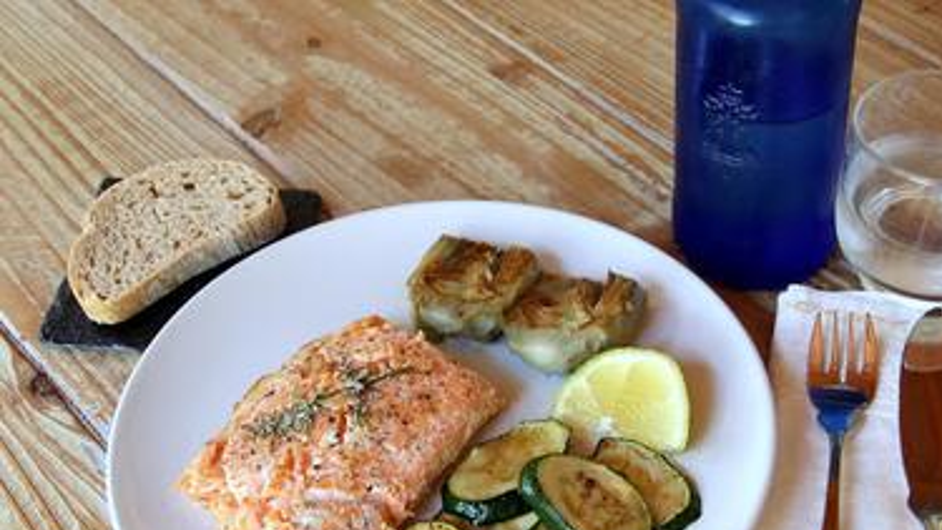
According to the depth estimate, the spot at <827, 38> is 76.9 cm from the camera.
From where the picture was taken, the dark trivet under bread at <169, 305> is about 86.9 cm away.
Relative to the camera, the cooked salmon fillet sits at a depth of 74.5 cm.
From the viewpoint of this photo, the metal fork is 77.6 cm away.
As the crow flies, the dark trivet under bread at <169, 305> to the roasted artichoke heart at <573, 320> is 19.9 cm.
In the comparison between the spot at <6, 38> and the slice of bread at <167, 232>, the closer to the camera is the slice of bread at <167, 232>.
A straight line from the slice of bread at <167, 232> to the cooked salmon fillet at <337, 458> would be 19.2 cm long.
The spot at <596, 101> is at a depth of 95.7 cm.
